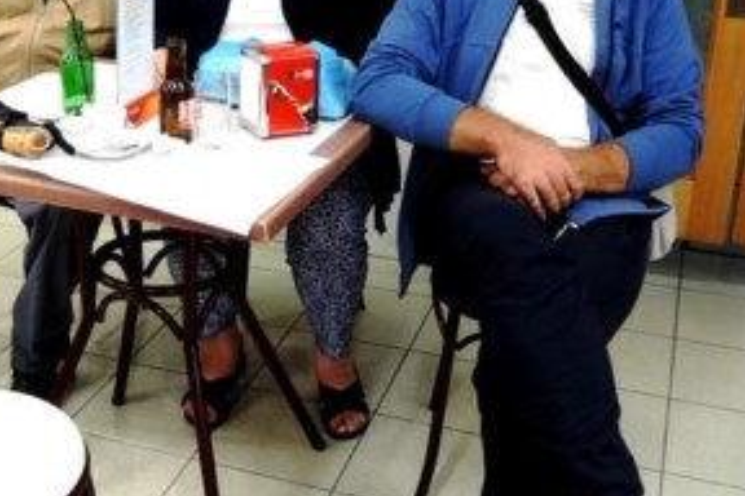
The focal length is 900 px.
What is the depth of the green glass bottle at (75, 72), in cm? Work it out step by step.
Edge pixels: (76, 18), (76, 115)
True span ≈ 19.5 cm
Span in the image = 115 - 18 = 97 px
Depth = focal length * true span / span in the image = 900 * 19.5 / 97 = 180.9 cm
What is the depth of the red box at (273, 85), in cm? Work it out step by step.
Edge pixels: (279, 42), (278, 137)
True span ≈ 17.7 cm
Span in the image = sqrt((279 - 278)^2 + (137 - 42)^2) = 95 px
Depth = focal length * true span / span in the image = 900 * 17.7 / 95 = 167.7 cm
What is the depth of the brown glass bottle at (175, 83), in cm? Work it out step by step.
Edge pixels: (175, 38), (175, 137)
True span ≈ 17.9 cm
Span in the image = 137 - 38 = 99 px
Depth = focal length * true span / span in the image = 900 * 17.9 / 99 = 162.7 cm
